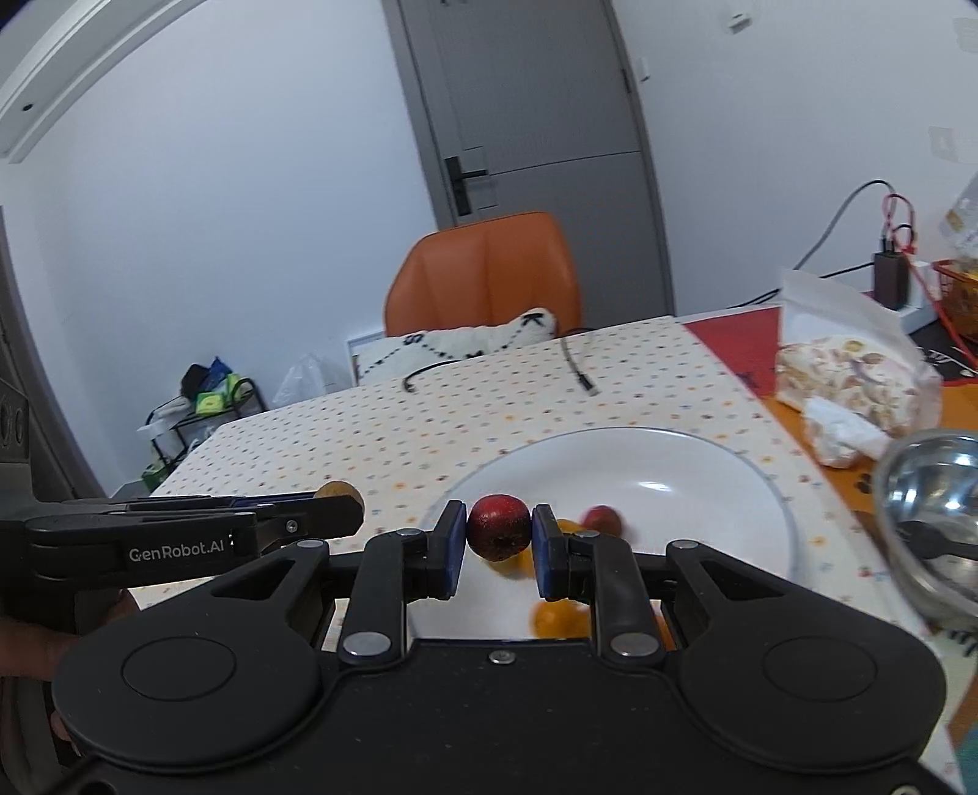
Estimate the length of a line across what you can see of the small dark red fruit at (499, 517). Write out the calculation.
Actual size: about 2.0 cm
Opposite edges: (499, 493), (499, 562)
Size in pixels = 562 - 493 = 69 px
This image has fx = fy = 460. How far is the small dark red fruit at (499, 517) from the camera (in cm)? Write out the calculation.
Distance = focal length * actual size / size in pixels = 460 * 2.0 / 69 = 13.3 cm
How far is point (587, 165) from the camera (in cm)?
155.6
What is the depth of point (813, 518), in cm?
22.1
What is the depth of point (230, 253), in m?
1.612
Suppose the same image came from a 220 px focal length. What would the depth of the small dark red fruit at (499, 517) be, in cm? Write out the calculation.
Distance = focal length * actual size / size in pixels = 220 * 2.0 / 69 = 6.4 cm
